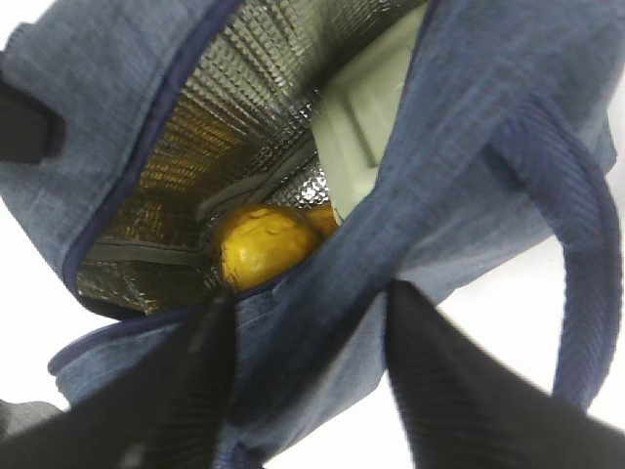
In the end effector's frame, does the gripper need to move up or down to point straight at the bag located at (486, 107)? up
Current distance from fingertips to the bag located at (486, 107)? 6.5 cm
